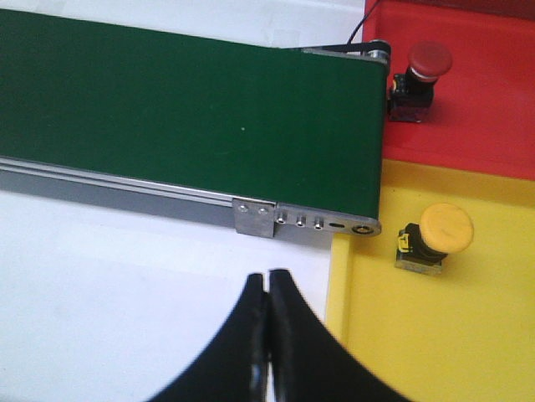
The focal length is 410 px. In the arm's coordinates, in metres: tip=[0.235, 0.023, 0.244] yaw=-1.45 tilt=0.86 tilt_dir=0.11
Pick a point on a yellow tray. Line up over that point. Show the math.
Yellow tray: pixel (450, 335)
Where the gripper would land: (271, 376)
Offset right in the picture ≈ 0.144 m
Offset up in the picture ≈ 0.028 m
Picture right, in the arm's axes = (cos(yaw), sin(yaw)) = (cos(-1.45), sin(-1.45)) = (0.121, -0.993)
Picture up, in the arm's axes = (-sin(yaw), cos(yaw)) = (0.993, 0.121)
Move = offset right × picture right + offset up × picture up = 0.144 × (0.121, -0.993) + 0.028 × (0.993, 0.121) = (0.045, -0.140) m
New position = tip + move = (0.235, 0.023) + (0.045, -0.140) = (0.280, -0.117) m
Length of the move = √(0.045² + (-0.140)²) = 0.147 m
Lined up to begin with (within 0.02 m)? 0.147 ≥ 0.02, so no
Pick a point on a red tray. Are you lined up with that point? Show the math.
Red tray: pixel (478, 129)
Where the gripper would land: (271, 376)
Offset right in the picture ≈ 0.215 m
Offset up in the picture ≈ 0.226 m
Picture right, in the arm's axes = (cos(yaw), sin(yaw)) = (cos(-1.45), sin(-1.45)) = (0.121, -0.993)
Picture up, in the arm's axes = (-sin(yaw), cos(yaw)) = (0.993, 0.121)
Move = offset right × picture right + offset up × picture up = 0.215 × (0.121, -0.993) + 0.226 × (0.993, 0.121) = (0.250, -0.186) m
New position = tip + move = (0.235, 0.023) + (0.250, -0.186) = (0.485, -0.163) m
Length of the move = √(0.250² + (-0.186)²) = 0.312 m
Lined up (within 0.02 m)? 0.312 ≥ 0.02, so no
